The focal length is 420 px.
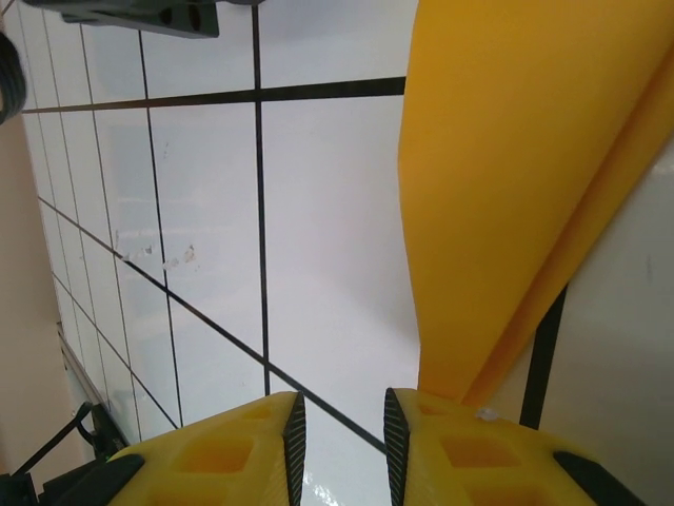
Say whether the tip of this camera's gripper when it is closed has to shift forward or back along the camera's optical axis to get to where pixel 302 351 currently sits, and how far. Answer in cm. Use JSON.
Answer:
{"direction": "forward", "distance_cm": 5.2}

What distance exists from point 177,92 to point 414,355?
149 millimetres

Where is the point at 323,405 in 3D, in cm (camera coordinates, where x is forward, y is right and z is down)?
(14.2, -0.4, 5.0)

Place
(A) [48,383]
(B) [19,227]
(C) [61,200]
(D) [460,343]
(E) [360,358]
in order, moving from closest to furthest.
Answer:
1. (D) [460,343]
2. (E) [360,358]
3. (C) [61,200]
4. (B) [19,227]
5. (A) [48,383]

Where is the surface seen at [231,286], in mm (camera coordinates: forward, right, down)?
(176, -44, 12)

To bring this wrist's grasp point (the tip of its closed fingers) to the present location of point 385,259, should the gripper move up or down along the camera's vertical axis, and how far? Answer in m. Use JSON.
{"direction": "up", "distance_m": 0.034}

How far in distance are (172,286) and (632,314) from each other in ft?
0.692

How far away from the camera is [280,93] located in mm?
127

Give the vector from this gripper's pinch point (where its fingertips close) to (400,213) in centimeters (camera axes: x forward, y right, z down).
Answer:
(0.9, 1.4, -4.5)

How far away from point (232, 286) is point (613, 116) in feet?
0.477

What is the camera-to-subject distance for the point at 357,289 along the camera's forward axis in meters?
0.119

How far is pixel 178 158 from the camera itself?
19.0 cm

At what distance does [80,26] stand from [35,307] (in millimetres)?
466

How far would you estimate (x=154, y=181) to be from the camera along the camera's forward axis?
21.8cm

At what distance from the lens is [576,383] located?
0.259 ft

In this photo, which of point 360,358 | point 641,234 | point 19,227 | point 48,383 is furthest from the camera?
point 48,383

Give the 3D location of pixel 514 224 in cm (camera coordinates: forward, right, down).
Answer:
(7.6, 3.3, -0.6)

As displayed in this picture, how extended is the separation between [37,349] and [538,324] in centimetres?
71.7

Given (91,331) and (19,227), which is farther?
(19,227)

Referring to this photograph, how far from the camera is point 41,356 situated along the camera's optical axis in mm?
609

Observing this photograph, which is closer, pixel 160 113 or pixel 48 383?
pixel 160 113

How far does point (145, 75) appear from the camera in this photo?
0.201m

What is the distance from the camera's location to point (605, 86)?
62 mm

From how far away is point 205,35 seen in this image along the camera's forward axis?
11.6cm

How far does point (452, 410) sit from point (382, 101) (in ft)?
0.231

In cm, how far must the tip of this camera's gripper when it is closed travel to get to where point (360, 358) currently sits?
3.1

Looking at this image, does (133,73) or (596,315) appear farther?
(133,73)
